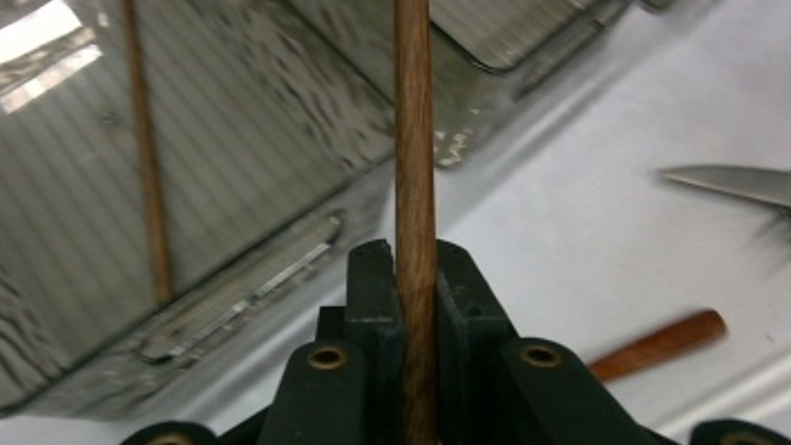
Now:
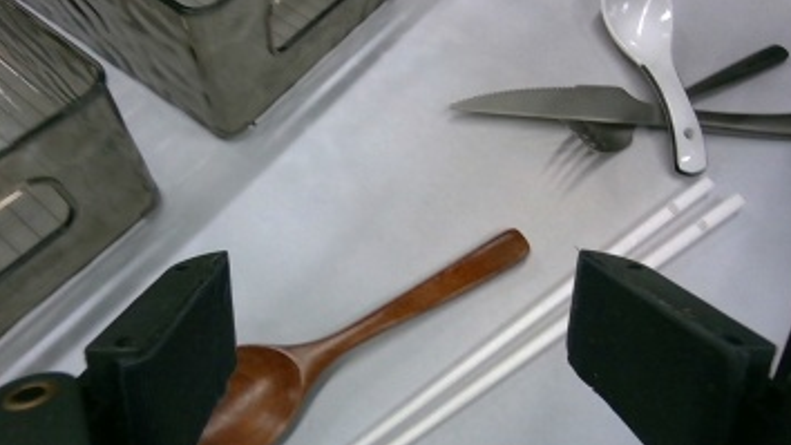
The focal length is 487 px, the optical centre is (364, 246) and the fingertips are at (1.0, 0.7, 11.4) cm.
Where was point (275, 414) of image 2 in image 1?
out of view
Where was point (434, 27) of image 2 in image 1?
[643, 84]
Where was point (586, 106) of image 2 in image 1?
out of view
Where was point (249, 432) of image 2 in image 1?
out of view
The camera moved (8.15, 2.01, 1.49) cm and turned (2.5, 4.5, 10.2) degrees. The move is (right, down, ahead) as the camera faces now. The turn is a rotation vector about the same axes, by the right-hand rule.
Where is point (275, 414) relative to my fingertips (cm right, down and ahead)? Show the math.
Same point in image 1: out of view, so can't triangulate
Depth ≈ 18.1 cm
Right of the camera = (x - centre x) * depth / focal length = (275 - 364) * 18.1 / 487 = -3.3 cm
Down from the camera = (y - centre y) * depth / focal length = (414 - 246) * 18.1 / 487 = 6.2 cm
Offset = (right, down, depth) - fingertips = (-3.3, 6.2, 18.1) - (1.0, 0.7, 11.4) = (-4.3, 5.5, 6.7) cm
Would closing now pinch that exact spot? no
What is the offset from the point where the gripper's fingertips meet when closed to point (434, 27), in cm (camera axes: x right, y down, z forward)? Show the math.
Same point in image 1: (643, 84)
Lens distortion: small
Corrected for the turn = (643, 84) rotated by (-2.5, -4.5, -10.2) degrees = (562, 72)
Shift in x = 562 - 434 = 128 px
Pixels from centre = 562 - 364 = 198 px
Depth = (focal length * move right - pixels from centre * move ahead) / shift = (487 * 8.15 - 198 * 1.49) / 128 = (3969.05 - 295.02) / 128 = 3674.03 / 128 = 28.7 cm
Right of the camera = (x - centre x) * depth / focal length = (434 - 364) * 28.7 / 487 = 4.1 cm
Down from the camera = (y - centre y) * depth / focal length = (27 - 246) * 28.7 / 487 = -12.9 cm
Offset = (right, down, depth) - fingertips = (4.1, -12.9, 28.7) - (1.0, 0.7, 11.4) = (3.1, -13.6, 17.3) cm
Would closing now pinch that exact spot? no
